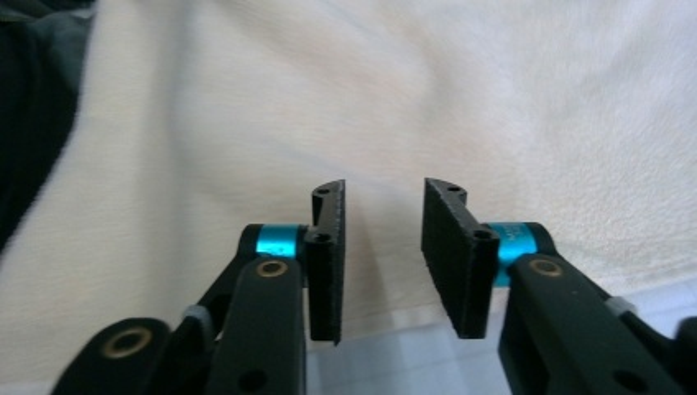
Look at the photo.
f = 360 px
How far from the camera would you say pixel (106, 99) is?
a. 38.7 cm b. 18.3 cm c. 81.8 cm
b

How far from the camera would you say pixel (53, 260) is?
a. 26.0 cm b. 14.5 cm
b

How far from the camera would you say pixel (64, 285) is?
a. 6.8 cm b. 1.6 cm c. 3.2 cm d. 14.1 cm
d

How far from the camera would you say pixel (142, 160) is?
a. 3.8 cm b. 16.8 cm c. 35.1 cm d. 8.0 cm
b

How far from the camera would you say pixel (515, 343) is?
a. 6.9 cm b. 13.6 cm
a

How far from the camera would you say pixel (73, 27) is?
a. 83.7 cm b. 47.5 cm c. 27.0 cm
c

